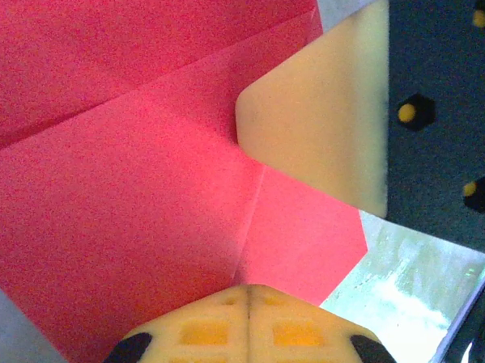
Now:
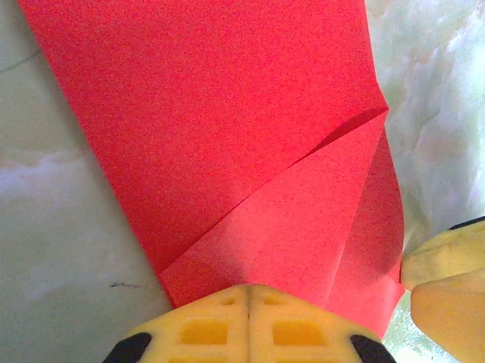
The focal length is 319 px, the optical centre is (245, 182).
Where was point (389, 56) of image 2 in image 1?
out of view
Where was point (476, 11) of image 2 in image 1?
out of view
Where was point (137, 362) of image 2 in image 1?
on the gripper
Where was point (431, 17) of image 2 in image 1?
out of view
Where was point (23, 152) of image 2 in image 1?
out of view
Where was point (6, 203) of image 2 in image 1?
out of view
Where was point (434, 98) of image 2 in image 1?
hidden
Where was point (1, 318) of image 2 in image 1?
out of view
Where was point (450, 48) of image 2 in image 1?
out of view
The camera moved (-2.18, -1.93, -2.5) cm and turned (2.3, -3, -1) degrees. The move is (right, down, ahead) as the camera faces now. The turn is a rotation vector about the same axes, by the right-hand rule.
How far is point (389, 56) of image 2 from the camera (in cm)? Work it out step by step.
Same point in image 1: out of view, so can't triangulate
Estimated depth ~ 12.0 cm
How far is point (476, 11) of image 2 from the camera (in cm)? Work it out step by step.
Same point in image 1: out of view, so can't triangulate
Estimated depth ~ 15.6 cm
